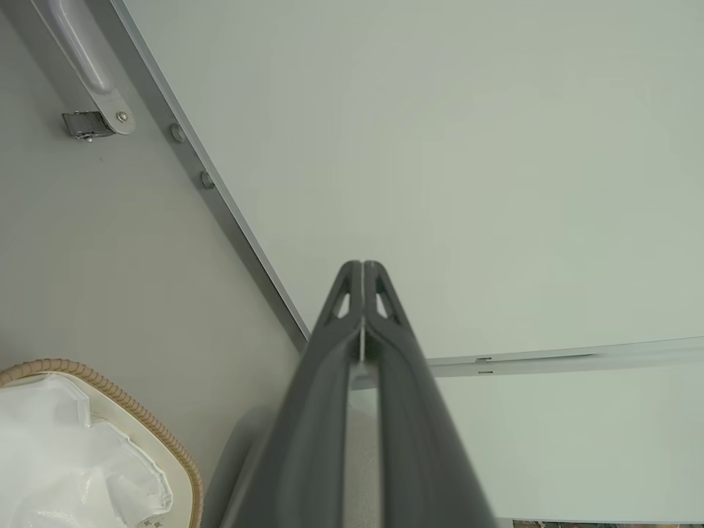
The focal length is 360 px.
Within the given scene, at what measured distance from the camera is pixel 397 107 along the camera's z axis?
0.52m

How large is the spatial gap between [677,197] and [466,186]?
0.31m

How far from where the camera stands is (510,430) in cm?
97.1

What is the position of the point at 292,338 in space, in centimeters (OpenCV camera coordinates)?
(-15.5, 19.6, 94.9)

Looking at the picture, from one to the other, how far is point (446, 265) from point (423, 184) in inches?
6.91

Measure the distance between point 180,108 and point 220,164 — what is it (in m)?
0.11

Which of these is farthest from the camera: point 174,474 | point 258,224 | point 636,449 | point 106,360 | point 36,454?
point 636,449

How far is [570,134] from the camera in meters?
0.49

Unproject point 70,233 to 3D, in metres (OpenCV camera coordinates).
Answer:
(-0.377, -0.041, 0.464)

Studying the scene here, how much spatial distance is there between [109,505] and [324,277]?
0.48 m

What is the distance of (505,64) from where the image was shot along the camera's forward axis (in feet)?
1.49

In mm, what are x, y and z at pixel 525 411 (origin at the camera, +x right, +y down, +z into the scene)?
(441, 373, 908)

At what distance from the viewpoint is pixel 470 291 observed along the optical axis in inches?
27.84

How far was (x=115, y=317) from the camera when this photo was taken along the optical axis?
50.8 cm

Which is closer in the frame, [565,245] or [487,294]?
[565,245]

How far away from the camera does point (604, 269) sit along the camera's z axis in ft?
2.00

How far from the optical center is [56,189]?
1.492 ft

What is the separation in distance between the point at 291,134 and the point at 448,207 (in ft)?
0.94

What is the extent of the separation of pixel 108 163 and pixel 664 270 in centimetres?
91.8

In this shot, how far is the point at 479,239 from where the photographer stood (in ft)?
2.06

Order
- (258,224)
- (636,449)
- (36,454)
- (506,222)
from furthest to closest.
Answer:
(636,449), (258,224), (506,222), (36,454)

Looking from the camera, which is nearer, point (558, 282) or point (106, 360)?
point (106, 360)

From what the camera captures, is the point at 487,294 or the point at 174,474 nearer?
the point at 174,474
